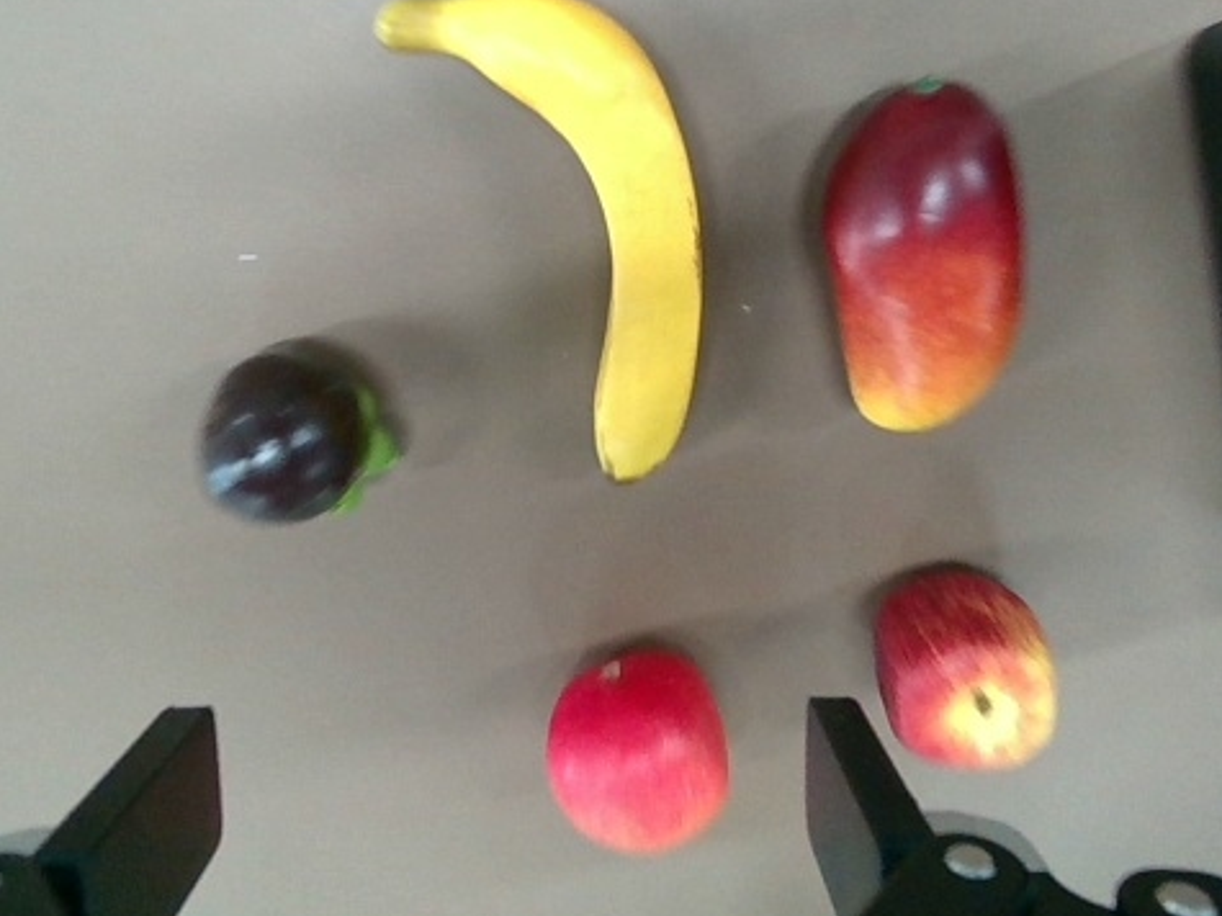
Query: Numbering them 1 and 2 from the left in this photo, which gets number 1, the small dark fruit near (286, 438) or the round red fruit near (639, 752)?
Result: the small dark fruit
Query: After turning the image a quarter turn clockwise, would the small dark fruit near (286, 438) sit below or above the round red fruit near (639, 752)?
Result: above
Query: Compared with the yellow banana near (639, 212), does the small dark fruit near (286, 438) have more room between it and the photo's top edge?
Result: yes
Query: If paint floods the photo upward from the bottom, does the small dark fruit near (286, 438) stay clear of it longer than the yellow banana near (639, 212)?
Result: no
